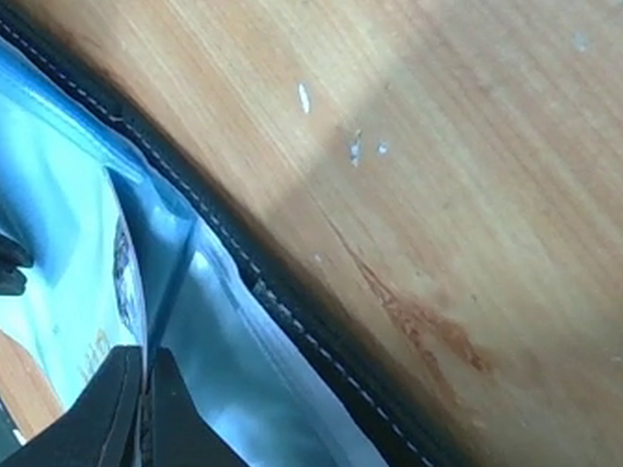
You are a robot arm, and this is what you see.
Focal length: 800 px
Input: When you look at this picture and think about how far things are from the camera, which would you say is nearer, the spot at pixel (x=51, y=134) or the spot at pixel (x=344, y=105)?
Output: The nearer one is the spot at pixel (x=344, y=105).
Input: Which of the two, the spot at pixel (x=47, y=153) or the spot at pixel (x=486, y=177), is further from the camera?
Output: The spot at pixel (x=47, y=153), it's more distant.
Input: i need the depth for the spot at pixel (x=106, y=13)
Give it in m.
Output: I'd say 0.140 m.
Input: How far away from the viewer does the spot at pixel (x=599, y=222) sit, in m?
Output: Roughly 0.092 m from the viewpoint.
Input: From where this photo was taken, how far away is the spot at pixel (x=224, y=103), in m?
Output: 0.127 m from the camera.
